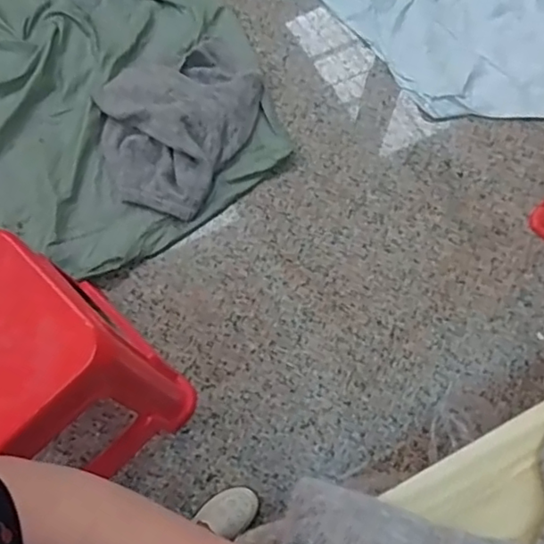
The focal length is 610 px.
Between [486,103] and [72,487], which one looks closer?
[72,487]

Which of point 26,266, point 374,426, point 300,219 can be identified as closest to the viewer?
point 26,266

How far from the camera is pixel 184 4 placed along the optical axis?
1.69 meters

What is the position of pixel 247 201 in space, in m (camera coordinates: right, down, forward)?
(-0.060, -0.171, 1.492)

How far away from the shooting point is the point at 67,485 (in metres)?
0.32

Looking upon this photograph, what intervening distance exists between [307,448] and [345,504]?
0.84 meters

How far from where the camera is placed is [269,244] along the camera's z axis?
1461 millimetres

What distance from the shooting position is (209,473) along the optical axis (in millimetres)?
1277

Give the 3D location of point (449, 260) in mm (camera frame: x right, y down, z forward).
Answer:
(421, -27, 1459)

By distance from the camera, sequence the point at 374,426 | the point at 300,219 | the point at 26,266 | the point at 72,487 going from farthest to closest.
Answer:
the point at 300,219
the point at 374,426
the point at 26,266
the point at 72,487

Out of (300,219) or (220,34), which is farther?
(220,34)

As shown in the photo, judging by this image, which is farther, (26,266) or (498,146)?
(498,146)

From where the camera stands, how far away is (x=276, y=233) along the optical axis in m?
1.47

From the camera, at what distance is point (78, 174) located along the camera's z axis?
1.51 m

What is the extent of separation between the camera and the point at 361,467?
1292mm

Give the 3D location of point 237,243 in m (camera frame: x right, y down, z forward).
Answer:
(-0.082, -0.070, 1.462)

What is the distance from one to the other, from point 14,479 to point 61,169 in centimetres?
130.2

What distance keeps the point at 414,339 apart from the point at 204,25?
1.00m

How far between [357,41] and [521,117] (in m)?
0.48

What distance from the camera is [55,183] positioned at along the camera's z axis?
4.902ft

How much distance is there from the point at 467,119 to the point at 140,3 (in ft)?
3.12

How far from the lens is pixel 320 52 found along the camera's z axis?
1655 millimetres

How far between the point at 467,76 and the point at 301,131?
477 mm
